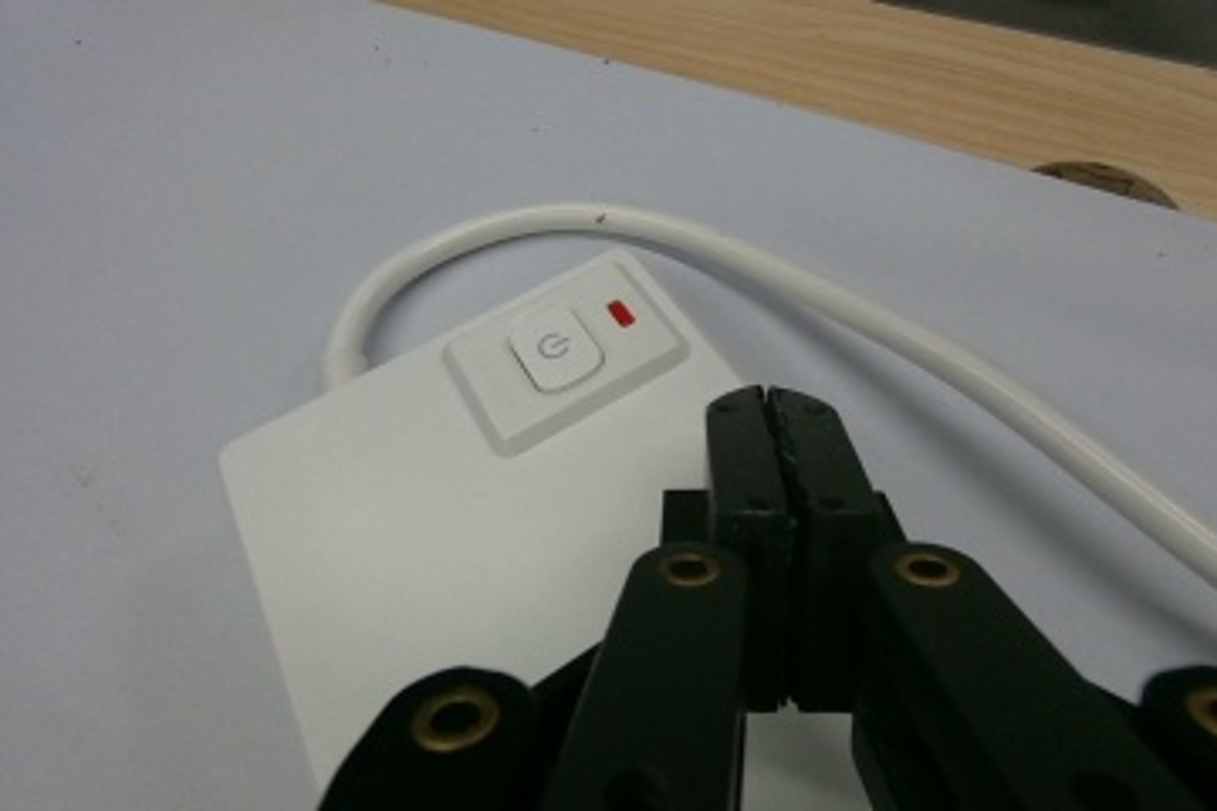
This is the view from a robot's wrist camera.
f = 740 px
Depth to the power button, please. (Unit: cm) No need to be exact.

about 13 cm

